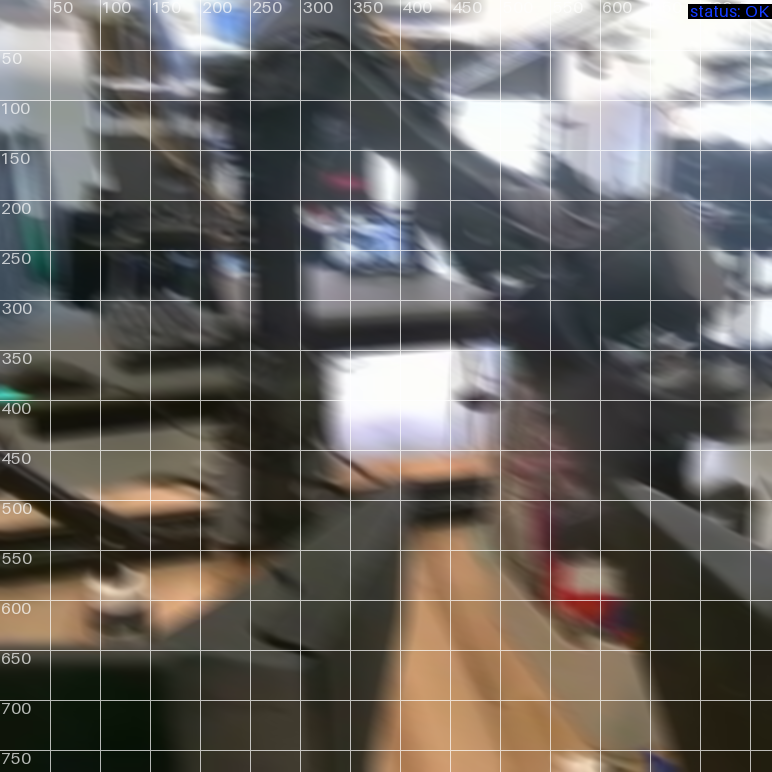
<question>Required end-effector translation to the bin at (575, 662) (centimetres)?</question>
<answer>right 6.2 cm, down 26.4 cm, forward 25.9 cm</answer>
